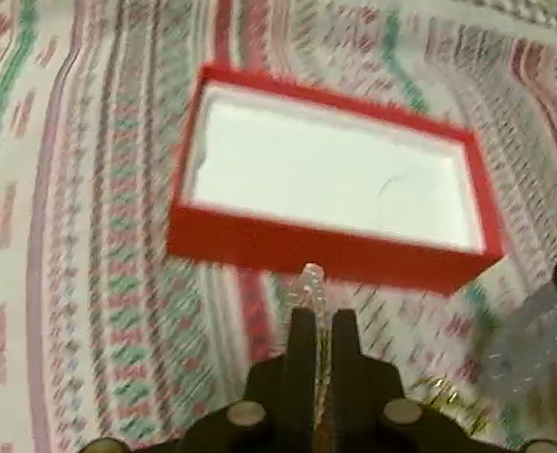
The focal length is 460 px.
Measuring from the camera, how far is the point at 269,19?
0.348 meters

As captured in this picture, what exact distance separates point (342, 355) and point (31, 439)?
170 mm

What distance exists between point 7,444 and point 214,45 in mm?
306

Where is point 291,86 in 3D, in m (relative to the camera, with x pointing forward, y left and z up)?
(0.252, -0.006, 0.079)

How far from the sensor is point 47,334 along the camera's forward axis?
0.202 m

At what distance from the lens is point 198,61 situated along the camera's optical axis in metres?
0.323

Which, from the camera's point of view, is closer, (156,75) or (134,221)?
(134,221)

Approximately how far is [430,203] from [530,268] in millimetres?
109

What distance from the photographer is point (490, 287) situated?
284 mm

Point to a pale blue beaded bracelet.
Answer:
(529,347)

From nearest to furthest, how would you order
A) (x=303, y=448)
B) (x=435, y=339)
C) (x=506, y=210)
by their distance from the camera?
(x=303, y=448)
(x=435, y=339)
(x=506, y=210)

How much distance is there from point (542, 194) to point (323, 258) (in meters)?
0.227

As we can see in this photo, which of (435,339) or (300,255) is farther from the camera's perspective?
(435,339)

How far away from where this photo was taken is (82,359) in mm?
201

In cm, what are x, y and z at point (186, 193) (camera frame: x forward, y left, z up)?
(21.8, 4.5, 1.6)

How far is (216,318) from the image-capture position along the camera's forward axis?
0.232m

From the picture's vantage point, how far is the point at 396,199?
25.7cm

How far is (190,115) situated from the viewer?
225 mm
